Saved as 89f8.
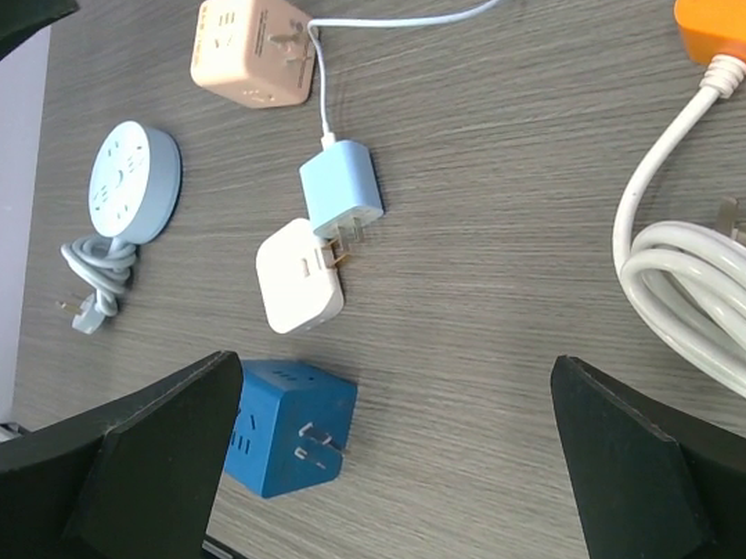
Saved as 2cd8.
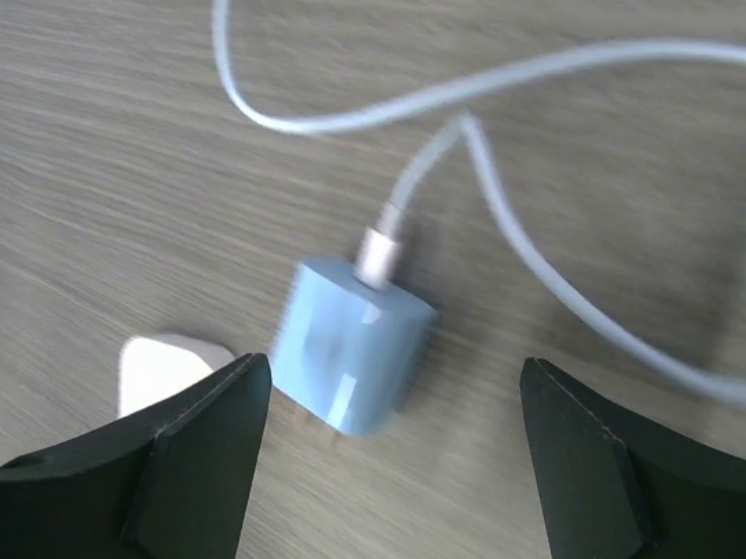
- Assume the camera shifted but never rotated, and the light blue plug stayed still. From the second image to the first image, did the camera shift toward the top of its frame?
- No.
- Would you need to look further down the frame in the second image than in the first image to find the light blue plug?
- Yes.
